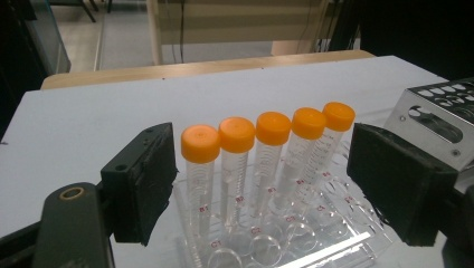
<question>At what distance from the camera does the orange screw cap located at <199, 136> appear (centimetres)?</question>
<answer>12.7cm</answer>
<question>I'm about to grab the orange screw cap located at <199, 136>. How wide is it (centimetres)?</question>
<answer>1.9cm</answer>
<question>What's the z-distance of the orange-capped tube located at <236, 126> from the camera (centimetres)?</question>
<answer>13.7cm</answer>
